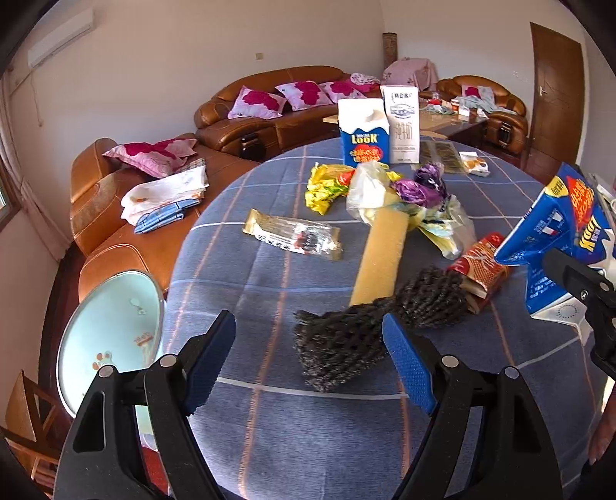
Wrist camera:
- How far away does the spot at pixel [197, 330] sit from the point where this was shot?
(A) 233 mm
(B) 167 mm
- B
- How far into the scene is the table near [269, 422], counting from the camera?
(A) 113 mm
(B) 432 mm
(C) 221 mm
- A
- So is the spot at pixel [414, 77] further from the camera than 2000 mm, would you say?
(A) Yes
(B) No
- A
